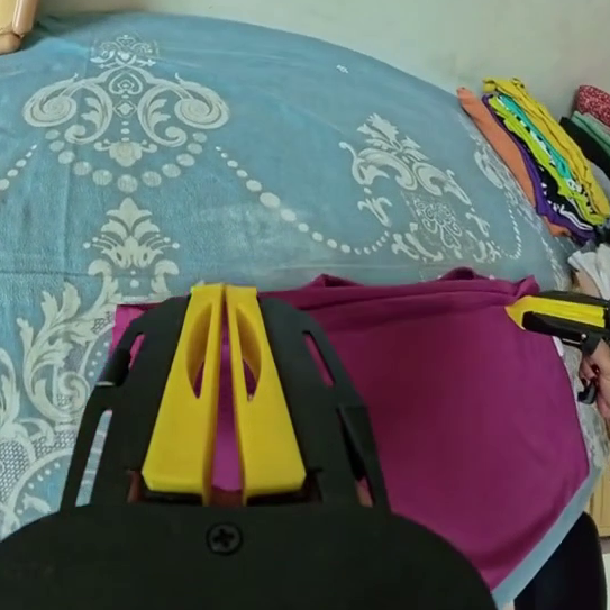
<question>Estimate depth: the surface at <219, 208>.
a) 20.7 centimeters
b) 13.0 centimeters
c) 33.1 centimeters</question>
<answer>c</answer>
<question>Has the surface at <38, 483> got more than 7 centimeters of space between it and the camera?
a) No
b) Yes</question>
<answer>b</answer>
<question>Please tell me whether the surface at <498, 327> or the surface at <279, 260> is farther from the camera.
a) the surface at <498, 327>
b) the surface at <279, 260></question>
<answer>a</answer>
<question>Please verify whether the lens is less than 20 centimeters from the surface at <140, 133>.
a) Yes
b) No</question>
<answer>b</answer>
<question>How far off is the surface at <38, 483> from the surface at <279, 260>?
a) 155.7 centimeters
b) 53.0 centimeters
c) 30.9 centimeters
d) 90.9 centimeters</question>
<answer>c</answer>
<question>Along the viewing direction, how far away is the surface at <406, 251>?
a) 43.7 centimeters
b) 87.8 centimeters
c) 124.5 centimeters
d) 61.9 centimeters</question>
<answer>a</answer>
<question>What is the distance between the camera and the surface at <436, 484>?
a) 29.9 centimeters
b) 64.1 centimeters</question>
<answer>a</answer>
